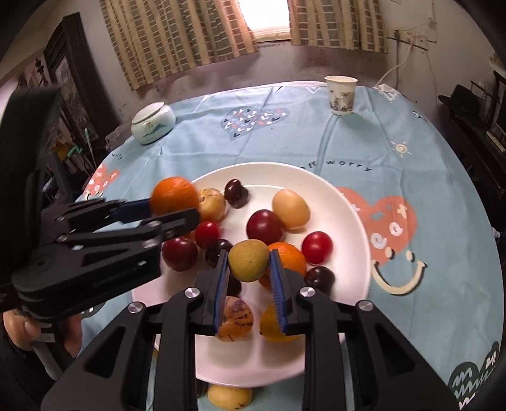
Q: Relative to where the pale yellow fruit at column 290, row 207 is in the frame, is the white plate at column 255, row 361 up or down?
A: Down
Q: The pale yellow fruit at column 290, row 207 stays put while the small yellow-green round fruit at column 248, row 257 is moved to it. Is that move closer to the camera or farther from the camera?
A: Farther
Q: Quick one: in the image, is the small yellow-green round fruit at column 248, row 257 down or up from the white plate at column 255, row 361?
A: Up
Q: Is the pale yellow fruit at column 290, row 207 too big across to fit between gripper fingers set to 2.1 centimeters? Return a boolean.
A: True
